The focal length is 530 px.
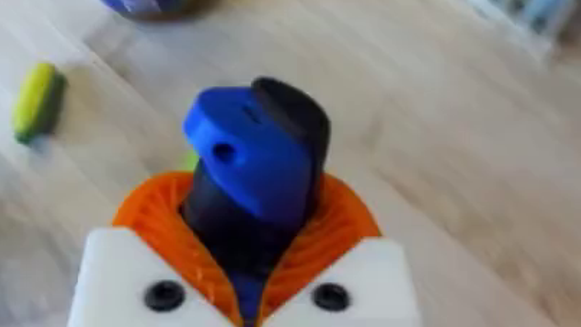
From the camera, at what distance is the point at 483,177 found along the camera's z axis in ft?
1.59

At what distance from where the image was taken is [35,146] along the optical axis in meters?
0.51

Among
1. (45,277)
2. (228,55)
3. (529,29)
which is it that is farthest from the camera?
(228,55)

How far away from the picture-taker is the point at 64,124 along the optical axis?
20.37 inches

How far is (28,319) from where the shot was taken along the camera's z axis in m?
0.43

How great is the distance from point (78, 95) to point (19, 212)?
0.440ft

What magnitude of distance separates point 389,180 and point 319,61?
0.475 ft

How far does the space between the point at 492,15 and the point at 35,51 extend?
1.560 ft

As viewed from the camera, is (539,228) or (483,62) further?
(483,62)

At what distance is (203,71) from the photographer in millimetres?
540

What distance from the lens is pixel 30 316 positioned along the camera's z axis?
0.44 metres

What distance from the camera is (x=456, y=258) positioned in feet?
1.49

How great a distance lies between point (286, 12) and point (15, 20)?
1.016ft

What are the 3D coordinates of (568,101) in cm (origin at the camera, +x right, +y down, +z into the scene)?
(25.2, -5.7, 51.3)

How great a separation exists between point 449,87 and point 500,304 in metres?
0.20

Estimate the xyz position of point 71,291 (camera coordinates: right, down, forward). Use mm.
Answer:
(-191, 112, 444)

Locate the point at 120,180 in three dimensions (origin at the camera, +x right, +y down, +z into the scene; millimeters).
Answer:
(-162, 16, 489)

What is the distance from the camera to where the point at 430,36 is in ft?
1.80

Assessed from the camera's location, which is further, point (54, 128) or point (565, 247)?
point (54, 128)

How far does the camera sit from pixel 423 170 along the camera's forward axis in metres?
0.49

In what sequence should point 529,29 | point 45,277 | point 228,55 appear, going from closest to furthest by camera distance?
point 45,277 < point 529,29 < point 228,55

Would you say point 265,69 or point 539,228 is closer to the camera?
point 539,228

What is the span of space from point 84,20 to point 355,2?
0.981 ft
